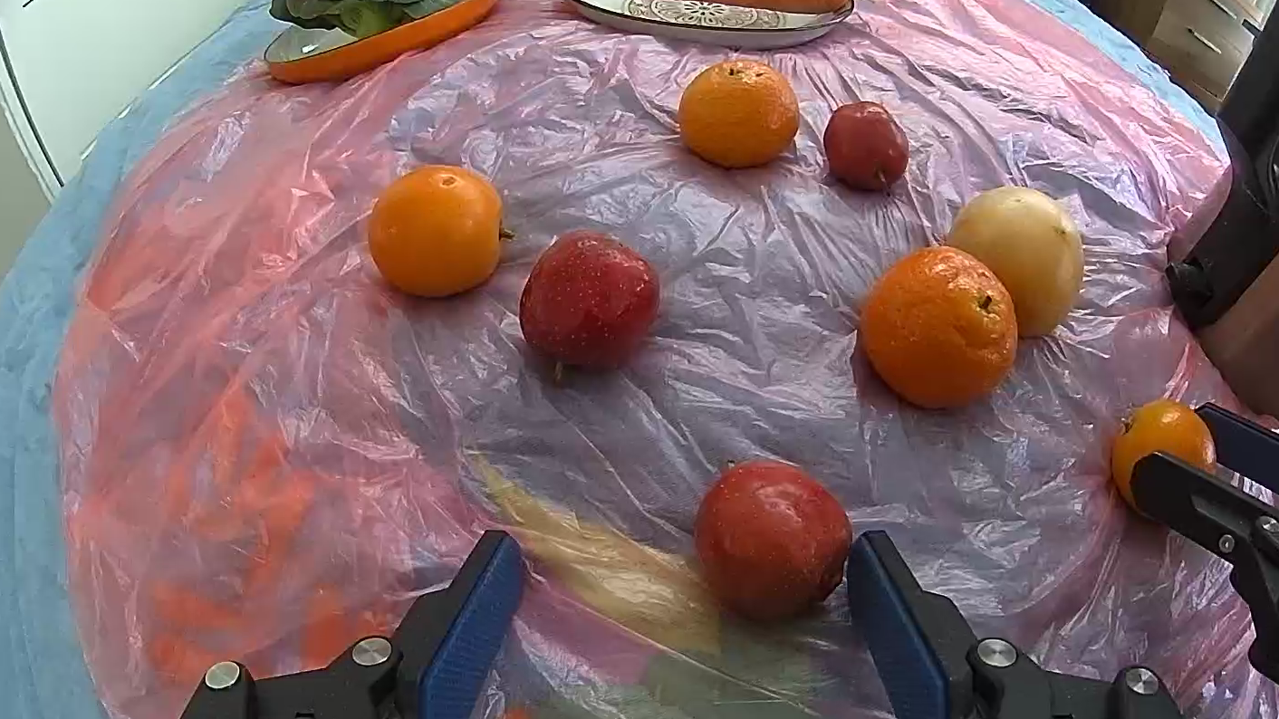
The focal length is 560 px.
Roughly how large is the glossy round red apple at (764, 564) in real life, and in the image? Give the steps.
True size ≈ 3.3 cm
Opposite edges: (751, 620), (788, 464)
Size in pixels = √((788 − 751)² + (620 − 464)²) = 160 px
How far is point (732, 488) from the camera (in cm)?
10.8
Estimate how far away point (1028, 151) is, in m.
0.205
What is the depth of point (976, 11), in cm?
31.2
